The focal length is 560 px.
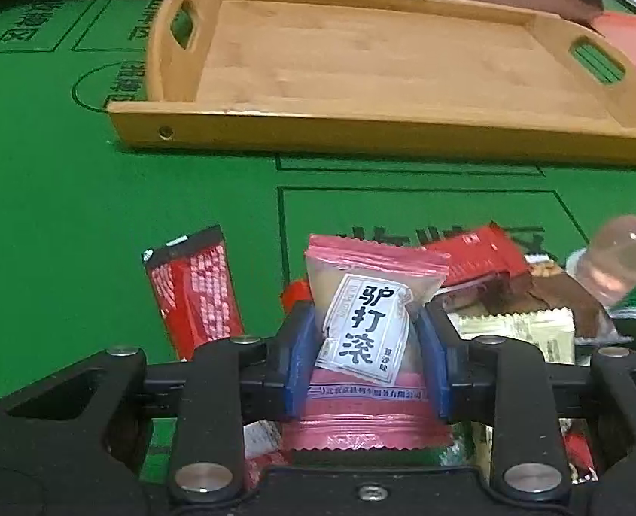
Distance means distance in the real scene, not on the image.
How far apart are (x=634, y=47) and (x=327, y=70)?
0.396 metres

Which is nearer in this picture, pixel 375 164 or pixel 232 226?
pixel 232 226

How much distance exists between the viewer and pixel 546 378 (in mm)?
88

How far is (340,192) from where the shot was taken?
0.930 ft

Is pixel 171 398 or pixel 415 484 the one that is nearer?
pixel 415 484

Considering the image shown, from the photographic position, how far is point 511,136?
0.304 meters

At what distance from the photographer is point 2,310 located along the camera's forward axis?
0.672 ft

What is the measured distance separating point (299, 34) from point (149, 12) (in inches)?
6.05

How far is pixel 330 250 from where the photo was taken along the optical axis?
0.554ft

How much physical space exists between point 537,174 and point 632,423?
26.9cm

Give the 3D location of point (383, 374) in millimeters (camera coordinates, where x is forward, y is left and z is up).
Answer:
(143, -16, -30)

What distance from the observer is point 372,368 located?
0.470 ft

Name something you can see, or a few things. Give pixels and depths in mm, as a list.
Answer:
- pink-edged snack packet [370, 306]: 152 mm

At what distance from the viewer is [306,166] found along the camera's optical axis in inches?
11.72

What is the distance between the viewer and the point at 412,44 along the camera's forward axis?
1.388ft

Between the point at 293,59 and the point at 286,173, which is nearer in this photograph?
the point at 286,173

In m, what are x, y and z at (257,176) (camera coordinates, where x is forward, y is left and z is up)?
(0.288, 0.031, 0.042)

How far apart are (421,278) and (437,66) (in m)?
0.284
